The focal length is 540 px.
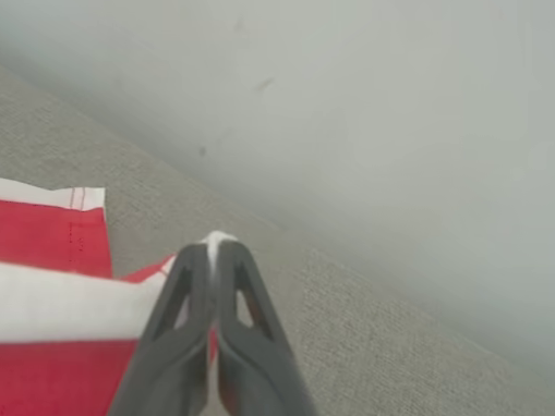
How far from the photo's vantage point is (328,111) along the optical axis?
0.41 meters

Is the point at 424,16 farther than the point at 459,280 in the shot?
No

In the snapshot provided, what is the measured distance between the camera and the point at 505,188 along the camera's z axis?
39.2cm

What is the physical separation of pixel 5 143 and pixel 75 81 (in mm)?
207

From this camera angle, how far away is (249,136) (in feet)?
1.46

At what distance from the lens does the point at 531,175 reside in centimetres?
38.0

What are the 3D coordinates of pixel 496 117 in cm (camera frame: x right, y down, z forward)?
(14.4, -6.0, 36.7)

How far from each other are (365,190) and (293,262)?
6.02 inches

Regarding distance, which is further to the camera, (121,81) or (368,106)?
(121,81)

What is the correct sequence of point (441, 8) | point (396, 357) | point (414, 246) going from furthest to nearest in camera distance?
point (414, 246)
point (441, 8)
point (396, 357)

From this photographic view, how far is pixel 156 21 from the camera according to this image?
41.6 cm

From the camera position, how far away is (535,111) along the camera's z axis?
0.36 m

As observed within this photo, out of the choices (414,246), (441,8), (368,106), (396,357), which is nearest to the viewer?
(396,357)

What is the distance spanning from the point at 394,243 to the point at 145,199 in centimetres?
23.6

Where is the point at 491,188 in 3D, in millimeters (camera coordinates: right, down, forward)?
(153, -14, 395)

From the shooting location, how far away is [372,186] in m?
0.43

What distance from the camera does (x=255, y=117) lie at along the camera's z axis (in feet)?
1.42

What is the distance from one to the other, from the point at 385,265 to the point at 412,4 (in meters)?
0.21

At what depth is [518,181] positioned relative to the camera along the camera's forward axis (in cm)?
38.6

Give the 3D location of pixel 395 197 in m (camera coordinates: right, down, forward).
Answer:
(0.092, -0.008, 0.428)

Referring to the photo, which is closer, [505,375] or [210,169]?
[505,375]

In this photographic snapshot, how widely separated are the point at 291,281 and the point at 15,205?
149 mm

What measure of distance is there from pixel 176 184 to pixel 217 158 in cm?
15.9
